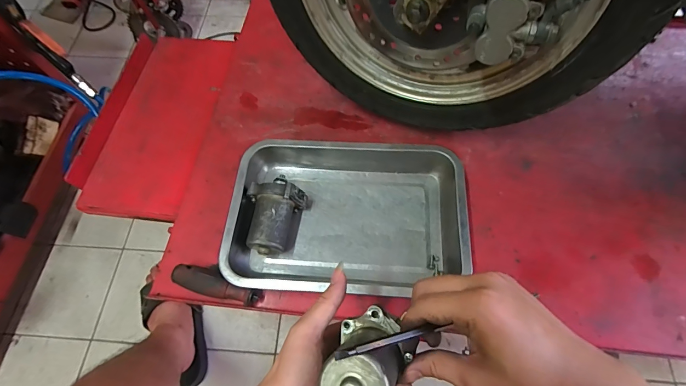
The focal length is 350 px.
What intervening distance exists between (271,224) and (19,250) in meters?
0.692

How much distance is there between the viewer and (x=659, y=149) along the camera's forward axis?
51.5 centimetres

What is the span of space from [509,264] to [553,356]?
0.851 feet

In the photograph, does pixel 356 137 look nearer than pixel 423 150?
No

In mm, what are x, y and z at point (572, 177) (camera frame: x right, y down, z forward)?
(340, -23, 511)

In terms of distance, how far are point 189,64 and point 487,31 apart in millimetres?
539

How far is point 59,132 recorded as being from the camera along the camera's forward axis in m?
0.842

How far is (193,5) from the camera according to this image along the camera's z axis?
3.760ft

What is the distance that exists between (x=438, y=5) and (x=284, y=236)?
316 mm

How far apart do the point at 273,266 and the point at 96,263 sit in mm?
608

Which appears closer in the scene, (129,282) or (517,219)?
(517,219)

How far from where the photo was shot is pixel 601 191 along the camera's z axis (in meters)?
0.499

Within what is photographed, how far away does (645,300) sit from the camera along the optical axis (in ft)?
1.448

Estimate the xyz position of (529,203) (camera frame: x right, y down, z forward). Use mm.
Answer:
(266, 15, 493)

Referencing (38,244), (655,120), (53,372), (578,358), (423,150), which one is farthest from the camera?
(38,244)

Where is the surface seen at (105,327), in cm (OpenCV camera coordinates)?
(-51.9, 29.3, 76.6)

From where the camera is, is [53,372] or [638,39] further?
[53,372]

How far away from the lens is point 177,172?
0.539 m

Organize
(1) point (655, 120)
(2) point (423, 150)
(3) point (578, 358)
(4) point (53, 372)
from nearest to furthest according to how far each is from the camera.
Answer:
(3) point (578, 358) < (2) point (423, 150) < (1) point (655, 120) < (4) point (53, 372)

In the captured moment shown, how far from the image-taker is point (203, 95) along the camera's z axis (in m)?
0.602

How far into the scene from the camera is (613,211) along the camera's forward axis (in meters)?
0.484

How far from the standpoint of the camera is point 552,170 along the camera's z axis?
51.4cm

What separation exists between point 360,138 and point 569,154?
326mm
